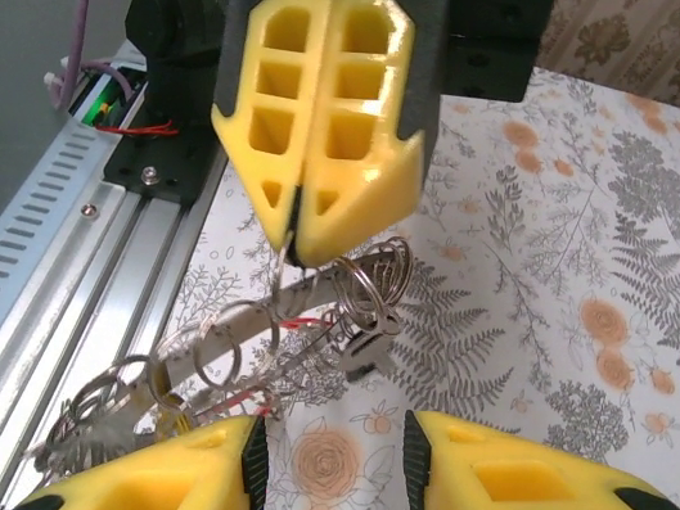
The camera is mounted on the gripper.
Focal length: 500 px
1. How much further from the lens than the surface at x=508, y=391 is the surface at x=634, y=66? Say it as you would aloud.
Thirty-four centimetres
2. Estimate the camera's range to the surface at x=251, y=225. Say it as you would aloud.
Thirty-eight centimetres
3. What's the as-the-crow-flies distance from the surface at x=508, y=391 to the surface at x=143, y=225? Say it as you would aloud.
Twenty-eight centimetres
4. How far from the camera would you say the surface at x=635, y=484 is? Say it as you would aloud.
Seven centimetres
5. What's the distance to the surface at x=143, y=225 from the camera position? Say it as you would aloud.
Thirty-six centimetres
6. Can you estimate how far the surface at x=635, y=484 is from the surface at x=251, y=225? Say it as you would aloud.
Thirty-three centimetres
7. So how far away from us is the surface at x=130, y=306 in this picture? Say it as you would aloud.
Thirty-two centimetres
